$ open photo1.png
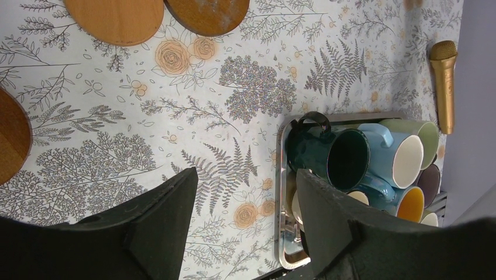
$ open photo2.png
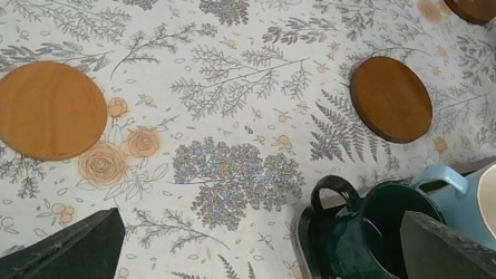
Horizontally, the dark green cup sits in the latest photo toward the right.
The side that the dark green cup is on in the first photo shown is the right.
